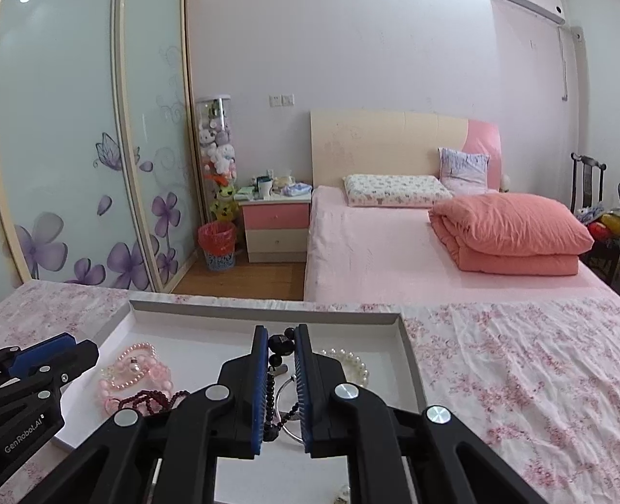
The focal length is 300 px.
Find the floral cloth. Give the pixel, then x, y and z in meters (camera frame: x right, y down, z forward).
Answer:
(524, 381), at (0.230, 0.131, 0.232)

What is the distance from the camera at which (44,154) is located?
733 mm

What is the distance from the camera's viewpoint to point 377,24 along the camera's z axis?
5.436ft

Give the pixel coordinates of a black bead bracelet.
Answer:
[282,345]

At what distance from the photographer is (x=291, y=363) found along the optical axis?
27.9 cm

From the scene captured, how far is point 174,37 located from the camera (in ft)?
5.085

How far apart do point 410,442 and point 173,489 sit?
58 millimetres

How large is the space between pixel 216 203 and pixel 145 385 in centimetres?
192.5

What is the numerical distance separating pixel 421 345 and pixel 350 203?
4.796 ft

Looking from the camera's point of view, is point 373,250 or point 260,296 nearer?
point 373,250

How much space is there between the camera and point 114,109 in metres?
1.120

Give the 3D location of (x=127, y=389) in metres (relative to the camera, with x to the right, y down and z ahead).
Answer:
(-0.178, 0.137, 0.232)

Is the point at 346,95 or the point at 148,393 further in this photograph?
the point at 346,95

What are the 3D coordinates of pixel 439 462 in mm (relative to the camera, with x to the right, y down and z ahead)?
(30, 45, 49)

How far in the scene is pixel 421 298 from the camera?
2.984 ft

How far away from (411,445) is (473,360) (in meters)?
0.267

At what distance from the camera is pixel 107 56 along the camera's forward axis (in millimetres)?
972

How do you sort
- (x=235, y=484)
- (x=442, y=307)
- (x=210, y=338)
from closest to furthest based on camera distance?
(x=235, y=484)
(x=210, y=338)
(x=442, y=307)

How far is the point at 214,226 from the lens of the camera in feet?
6.560
